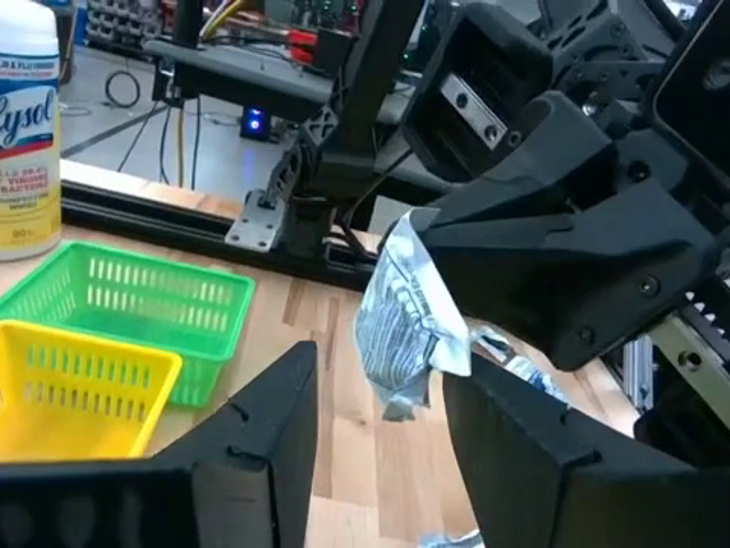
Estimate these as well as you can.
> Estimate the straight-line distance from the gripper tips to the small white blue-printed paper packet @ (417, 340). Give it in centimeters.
~1.2 centimeters
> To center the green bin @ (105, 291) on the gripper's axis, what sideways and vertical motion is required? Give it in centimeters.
20.7 centimeters left and 9.4 centimeters down
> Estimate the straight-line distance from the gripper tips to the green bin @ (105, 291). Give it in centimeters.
~36.3 centimeters
